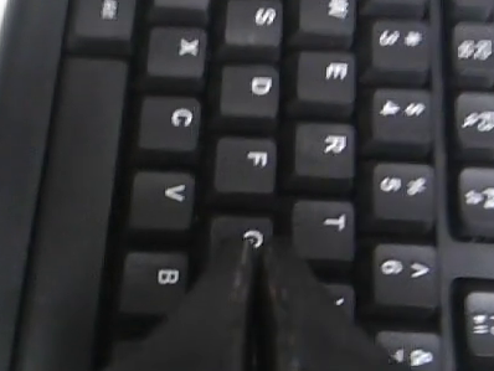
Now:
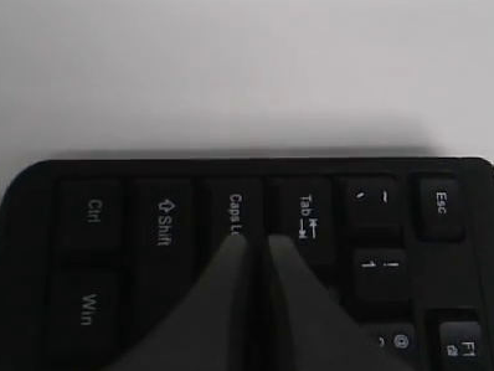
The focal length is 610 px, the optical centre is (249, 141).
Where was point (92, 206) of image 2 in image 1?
out of view
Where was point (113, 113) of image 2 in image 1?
out of view
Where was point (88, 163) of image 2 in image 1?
out of view
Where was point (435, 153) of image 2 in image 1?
out of view
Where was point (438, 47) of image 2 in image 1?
out of view
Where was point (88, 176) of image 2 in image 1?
out of view
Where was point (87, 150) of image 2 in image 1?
out of view
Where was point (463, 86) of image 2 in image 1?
out of view
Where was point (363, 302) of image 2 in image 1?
out of view
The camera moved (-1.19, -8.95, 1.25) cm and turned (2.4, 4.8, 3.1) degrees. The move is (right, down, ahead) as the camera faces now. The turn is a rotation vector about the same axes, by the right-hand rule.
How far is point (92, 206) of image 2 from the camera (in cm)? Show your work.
Match in image 1: out of view, so can't triangulate
Estimated depth ≈ 16.3 cm
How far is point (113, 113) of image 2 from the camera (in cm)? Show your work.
Match in image 1: out of view, so can't triangulate
Estimated depth ≈ 19.3 cm
